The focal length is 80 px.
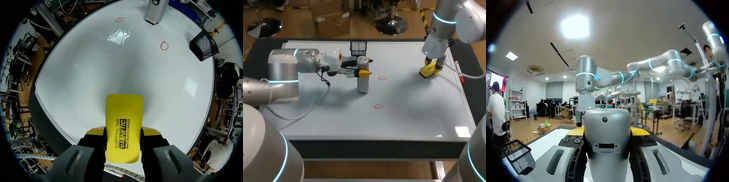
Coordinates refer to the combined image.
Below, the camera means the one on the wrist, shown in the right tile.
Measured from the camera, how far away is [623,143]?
69 millimetres

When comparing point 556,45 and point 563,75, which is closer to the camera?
point 556,45

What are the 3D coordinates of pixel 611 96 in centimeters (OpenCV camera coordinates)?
(3.2, 5.2, 155.6)

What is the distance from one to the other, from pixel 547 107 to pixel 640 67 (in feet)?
17.88

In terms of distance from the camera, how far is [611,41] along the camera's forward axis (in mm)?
1979

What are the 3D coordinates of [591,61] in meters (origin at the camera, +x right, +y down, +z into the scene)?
(-0.095, -0.168, 0.383)

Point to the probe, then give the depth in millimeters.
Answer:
(607,144), 66 millimeters

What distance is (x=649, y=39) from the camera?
5.664 ft

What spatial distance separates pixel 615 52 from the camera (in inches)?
98.69

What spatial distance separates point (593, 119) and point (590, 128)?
1.1 cm

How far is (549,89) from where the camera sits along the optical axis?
4.42 m

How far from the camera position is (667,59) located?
421mm

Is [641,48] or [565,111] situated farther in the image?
[565,111]

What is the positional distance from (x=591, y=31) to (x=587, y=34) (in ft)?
0.43

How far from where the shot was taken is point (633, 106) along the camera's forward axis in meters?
2.14

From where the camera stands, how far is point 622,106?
183.65 inches

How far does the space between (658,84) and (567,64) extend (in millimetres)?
5260

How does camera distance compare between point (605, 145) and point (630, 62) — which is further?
point (630, 62)
